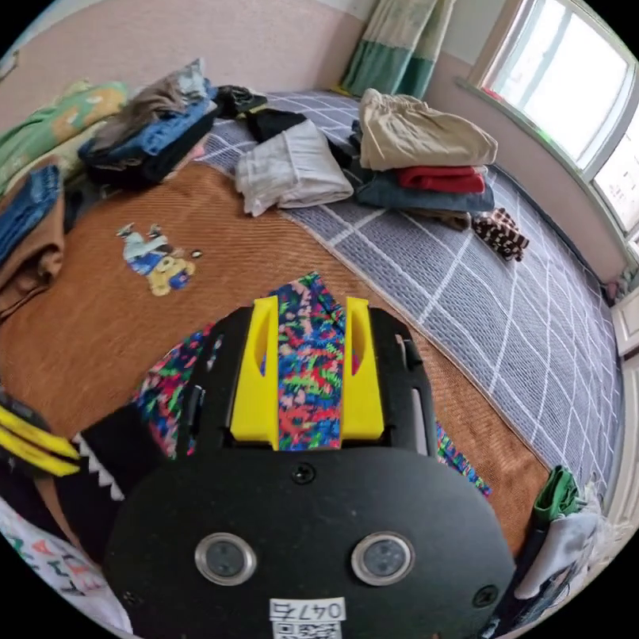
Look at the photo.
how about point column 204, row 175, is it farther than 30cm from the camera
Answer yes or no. Yes
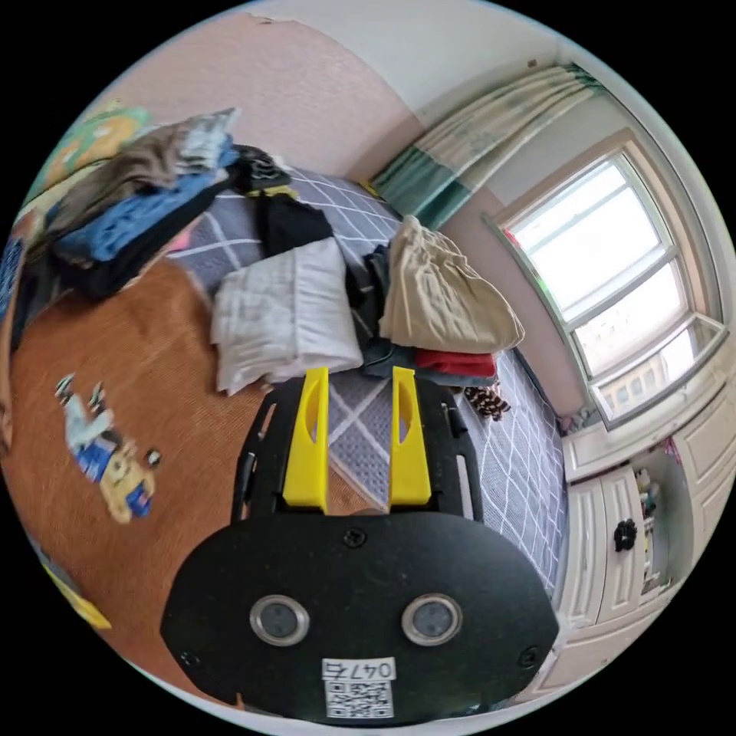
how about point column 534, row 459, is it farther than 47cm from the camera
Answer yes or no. Yes
